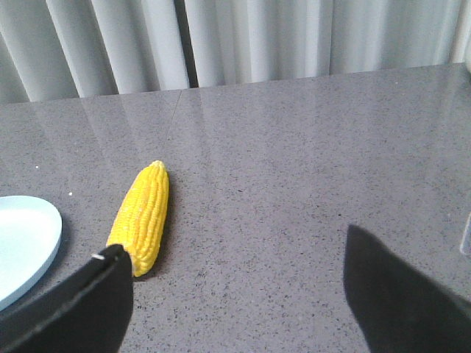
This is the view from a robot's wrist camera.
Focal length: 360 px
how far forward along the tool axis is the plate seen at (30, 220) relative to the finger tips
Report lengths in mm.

295 mm.

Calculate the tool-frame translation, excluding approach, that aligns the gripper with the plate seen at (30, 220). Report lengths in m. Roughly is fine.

Left: 0.25 m, then down: 0.14 m.

